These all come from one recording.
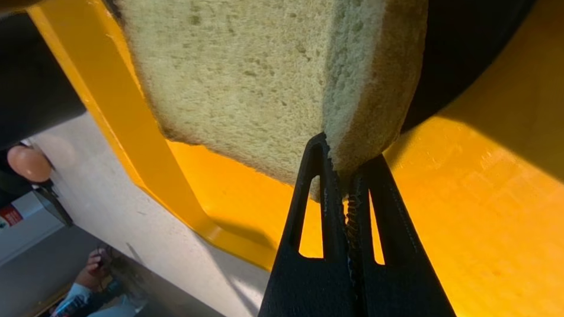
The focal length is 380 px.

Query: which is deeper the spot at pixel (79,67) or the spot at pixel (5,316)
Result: spot at pixel (5,316)
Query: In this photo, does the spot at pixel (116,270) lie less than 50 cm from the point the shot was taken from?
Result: No
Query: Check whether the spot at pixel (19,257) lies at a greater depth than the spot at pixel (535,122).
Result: Yes
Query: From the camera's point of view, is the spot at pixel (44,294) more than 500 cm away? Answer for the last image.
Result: No
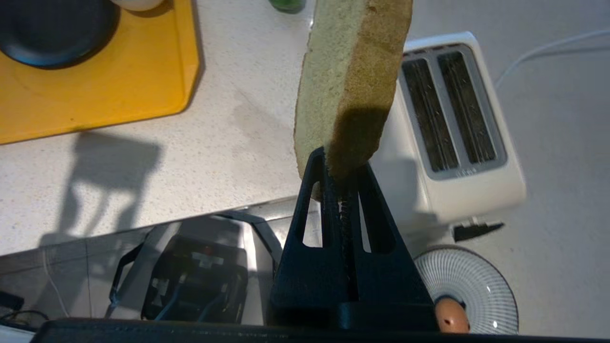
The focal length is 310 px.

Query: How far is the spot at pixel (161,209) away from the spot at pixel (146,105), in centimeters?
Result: 17
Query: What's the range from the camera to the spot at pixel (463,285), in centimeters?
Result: 40
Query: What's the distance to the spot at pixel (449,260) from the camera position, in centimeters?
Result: 40
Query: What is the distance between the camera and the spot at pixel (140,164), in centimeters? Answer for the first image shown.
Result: 29
